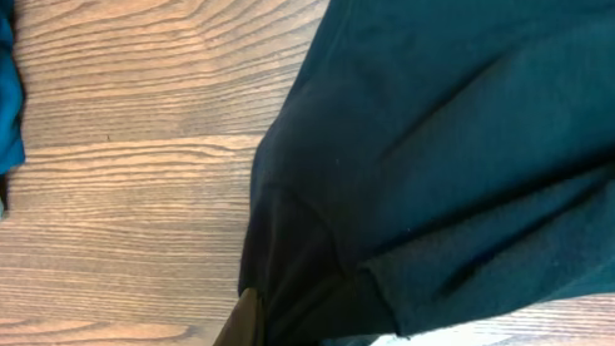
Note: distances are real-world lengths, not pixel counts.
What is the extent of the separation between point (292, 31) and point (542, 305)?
0.894 feet

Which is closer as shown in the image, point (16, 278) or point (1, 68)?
point (1, 68)

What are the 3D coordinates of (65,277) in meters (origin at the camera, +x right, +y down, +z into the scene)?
(-0.222, 0.096, 0.355)

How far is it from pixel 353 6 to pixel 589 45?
161 mm

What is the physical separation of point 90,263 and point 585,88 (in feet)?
1.348

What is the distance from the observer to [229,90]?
321 millimetres

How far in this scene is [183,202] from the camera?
0.335 meters

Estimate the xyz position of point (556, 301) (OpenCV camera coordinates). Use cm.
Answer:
(17.8, 9.2, 30.7)

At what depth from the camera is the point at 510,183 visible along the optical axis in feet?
0.940

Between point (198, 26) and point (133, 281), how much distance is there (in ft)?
0.737

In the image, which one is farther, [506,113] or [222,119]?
[222,119]

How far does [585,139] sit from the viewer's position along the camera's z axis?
0.944 ft

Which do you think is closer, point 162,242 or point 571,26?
point 571,26

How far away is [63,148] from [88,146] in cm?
2.6

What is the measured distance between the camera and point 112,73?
0.331 metres

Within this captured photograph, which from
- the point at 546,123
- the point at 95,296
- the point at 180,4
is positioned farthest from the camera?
the point at 95,296

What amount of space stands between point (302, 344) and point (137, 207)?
0.310m

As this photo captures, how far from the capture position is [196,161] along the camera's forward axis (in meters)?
0.330

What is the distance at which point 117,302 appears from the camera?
351mm

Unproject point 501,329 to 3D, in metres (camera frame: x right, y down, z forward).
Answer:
(0.143, 0.115, 0.315)

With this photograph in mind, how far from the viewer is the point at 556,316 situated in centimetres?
31.0

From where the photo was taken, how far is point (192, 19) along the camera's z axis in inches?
12.57

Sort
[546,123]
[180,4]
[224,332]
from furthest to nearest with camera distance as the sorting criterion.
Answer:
[180,4] → [546,123] → [224,332]
